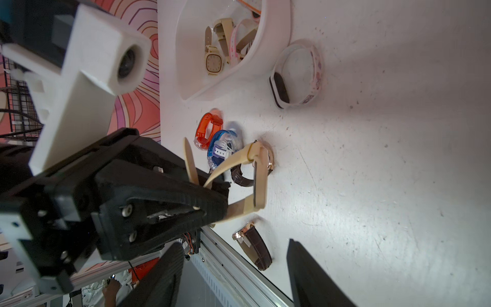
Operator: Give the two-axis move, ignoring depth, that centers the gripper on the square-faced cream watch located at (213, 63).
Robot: left: 0.050m, up: 0.084m
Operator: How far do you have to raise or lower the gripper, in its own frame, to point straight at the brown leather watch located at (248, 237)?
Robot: down: 0.134m
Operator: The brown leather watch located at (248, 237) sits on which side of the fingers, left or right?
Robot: right
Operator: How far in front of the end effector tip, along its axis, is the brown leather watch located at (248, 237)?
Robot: approximately 0.117m
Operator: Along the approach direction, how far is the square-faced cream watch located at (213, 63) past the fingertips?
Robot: approximately 0.303m
